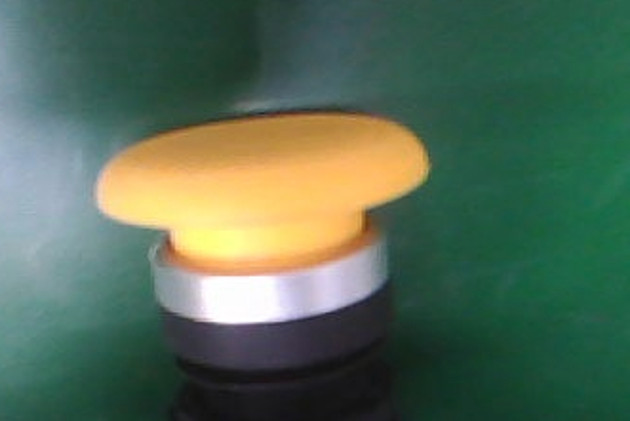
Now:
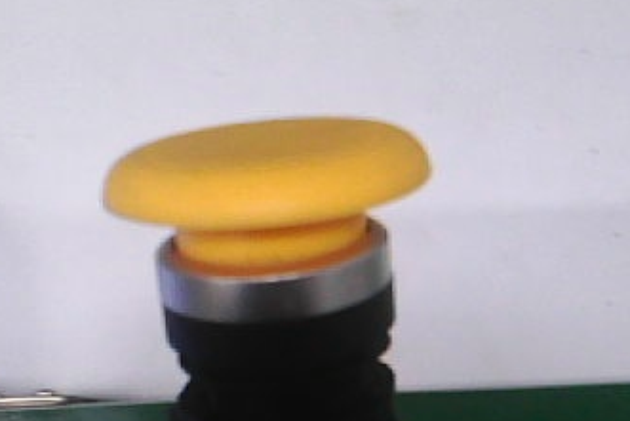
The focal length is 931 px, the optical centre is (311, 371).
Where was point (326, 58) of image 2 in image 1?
out of view
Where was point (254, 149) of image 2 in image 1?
moved
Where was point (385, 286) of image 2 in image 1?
on the gripper
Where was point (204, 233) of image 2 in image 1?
moved
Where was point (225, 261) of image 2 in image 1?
moved
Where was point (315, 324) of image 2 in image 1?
moved
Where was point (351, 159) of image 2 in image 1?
moved
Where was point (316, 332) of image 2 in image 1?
moved
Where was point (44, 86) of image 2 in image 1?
out of view
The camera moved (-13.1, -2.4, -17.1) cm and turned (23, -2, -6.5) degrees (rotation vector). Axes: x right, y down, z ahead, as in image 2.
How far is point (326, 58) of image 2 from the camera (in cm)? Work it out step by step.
Match in image 1: out of view, so can't triangulate
Depth by eye ≈ 37.4 cm
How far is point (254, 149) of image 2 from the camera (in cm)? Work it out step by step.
Match in image 1: it moved, so can't triangulate
Depth by eye ≈ 10.3 cm
